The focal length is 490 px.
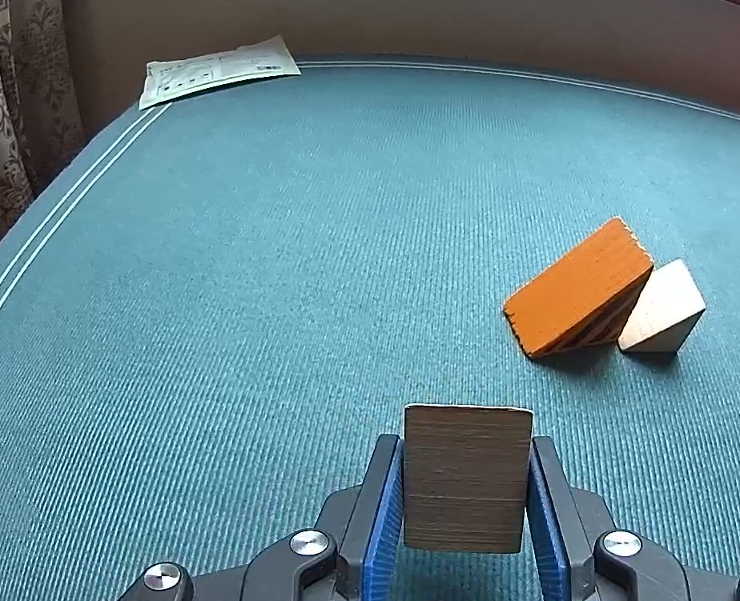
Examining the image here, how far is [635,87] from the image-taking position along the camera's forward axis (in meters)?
0.408

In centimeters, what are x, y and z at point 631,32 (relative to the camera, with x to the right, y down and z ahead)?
(26.7, -29.8, 42.1)

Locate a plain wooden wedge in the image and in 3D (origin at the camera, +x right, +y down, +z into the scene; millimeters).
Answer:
[663, 318], at (113, 7, 167)

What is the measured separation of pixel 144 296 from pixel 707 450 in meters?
0.240

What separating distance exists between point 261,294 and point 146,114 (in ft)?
0.859

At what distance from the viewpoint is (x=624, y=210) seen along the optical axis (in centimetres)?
24.9

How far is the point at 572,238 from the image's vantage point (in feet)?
0.755

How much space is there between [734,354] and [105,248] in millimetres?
312

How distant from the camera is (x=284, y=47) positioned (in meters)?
0.449

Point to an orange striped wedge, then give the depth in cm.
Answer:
(577,298), 16.9 cm

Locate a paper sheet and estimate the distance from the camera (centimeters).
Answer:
[215, 70], 40.9 centimeters

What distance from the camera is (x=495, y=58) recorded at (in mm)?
468

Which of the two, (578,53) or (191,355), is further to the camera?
(578,53)

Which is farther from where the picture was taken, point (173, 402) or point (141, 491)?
point (173, 402)

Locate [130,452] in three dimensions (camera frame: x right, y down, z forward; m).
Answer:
(-0.086, 0.051, 0.153)

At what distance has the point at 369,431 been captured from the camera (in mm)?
158

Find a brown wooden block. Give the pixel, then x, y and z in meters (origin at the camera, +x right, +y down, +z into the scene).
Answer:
(466,474), at (0.021, 0.040, 0.108)

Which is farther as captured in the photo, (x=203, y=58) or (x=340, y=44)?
(x=340, y=44)

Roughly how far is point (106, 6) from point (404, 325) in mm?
585

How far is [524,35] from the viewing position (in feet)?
1.472

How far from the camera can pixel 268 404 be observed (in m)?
0.167
